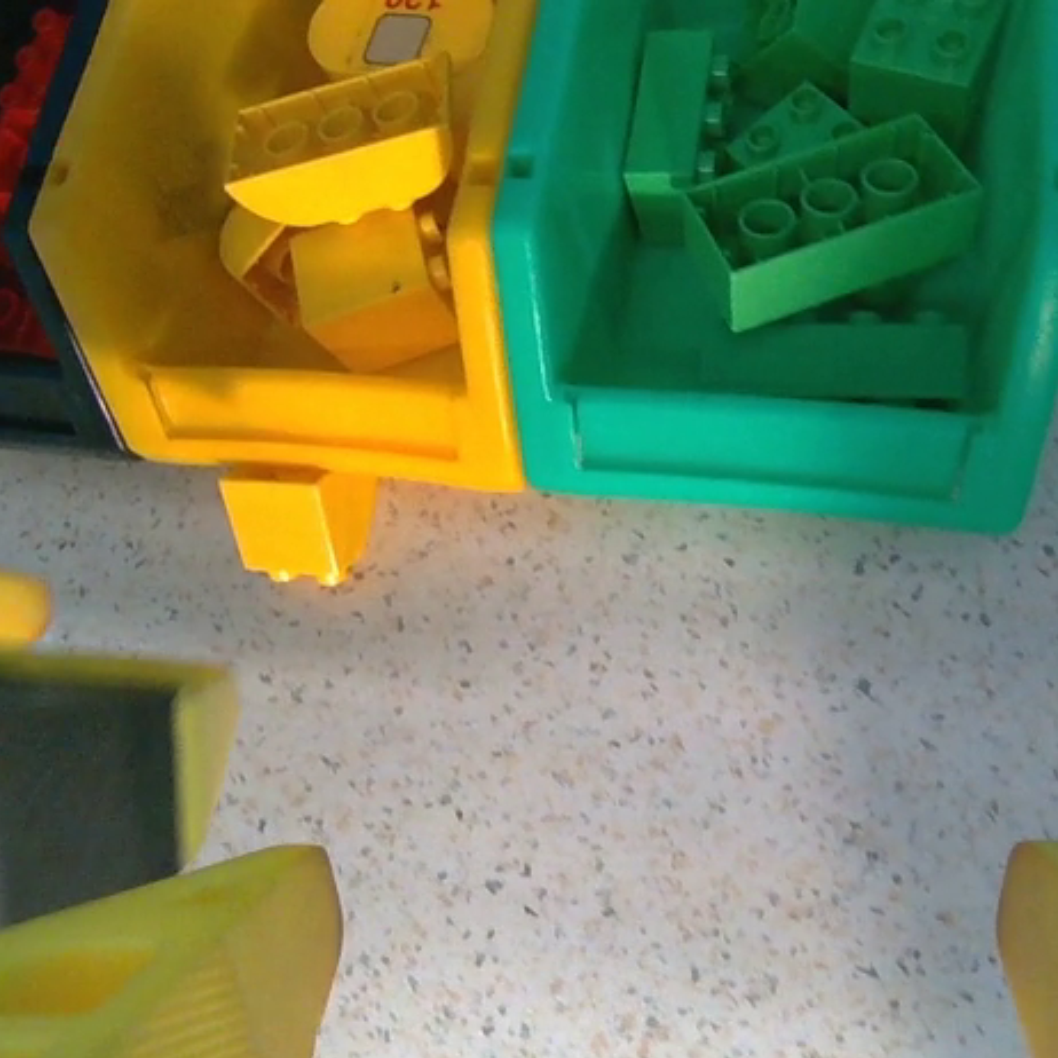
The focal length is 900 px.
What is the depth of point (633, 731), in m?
0.24
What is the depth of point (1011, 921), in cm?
9.2
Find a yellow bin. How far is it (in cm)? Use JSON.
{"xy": [209, 379], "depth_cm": 23.9}
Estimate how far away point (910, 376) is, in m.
0.21
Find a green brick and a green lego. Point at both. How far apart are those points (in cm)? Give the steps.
Green brick: at (804, 120), depth ≈ 24.8 cm
Green lego: at (804, 230), depth ≈ 21.4 cm
Offset in the image plane ≈ 4.4 cm
Depth offset = 24.8 - 21.4 = 3.4 cm
Total distance = √(offset in the image plane² + depth offset²) = √(4.4² + 3.4²) = 5.6 cm
